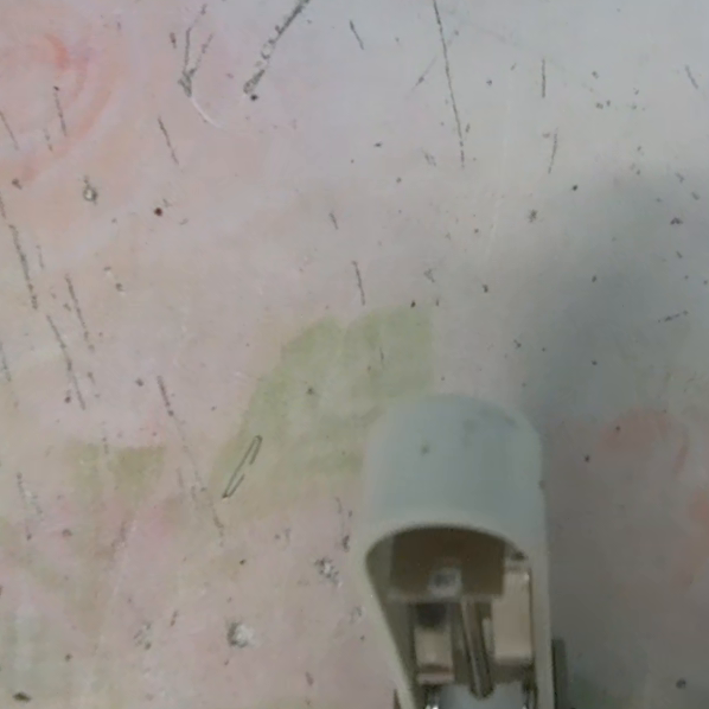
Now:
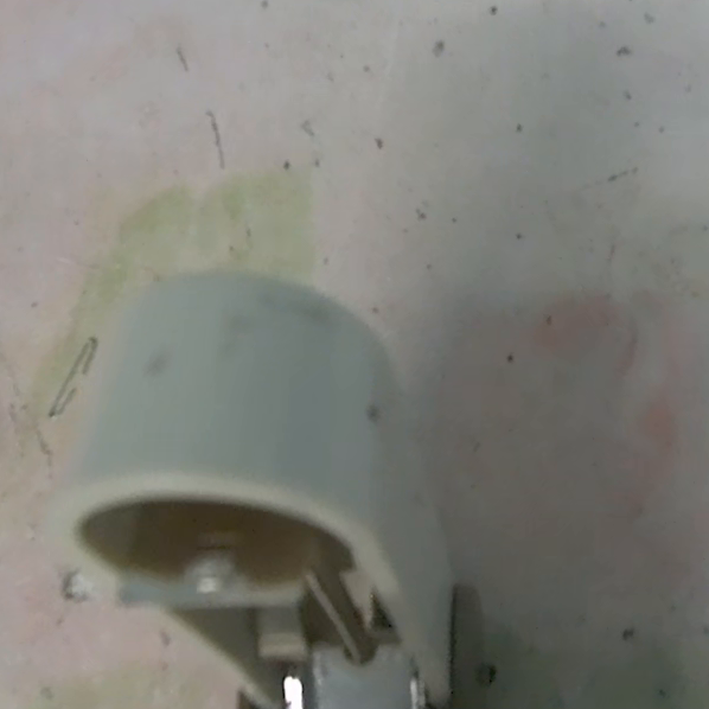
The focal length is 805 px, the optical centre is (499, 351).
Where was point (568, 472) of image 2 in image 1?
[634, 552]
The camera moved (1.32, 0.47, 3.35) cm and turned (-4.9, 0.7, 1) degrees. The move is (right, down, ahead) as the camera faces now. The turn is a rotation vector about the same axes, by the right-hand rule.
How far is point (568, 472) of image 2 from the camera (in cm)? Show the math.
Same point in image 1: (634, 552)
Lens distortion: small, but non-square pixels can throw off triangulation
Estimated depth ~ 11.8 cm
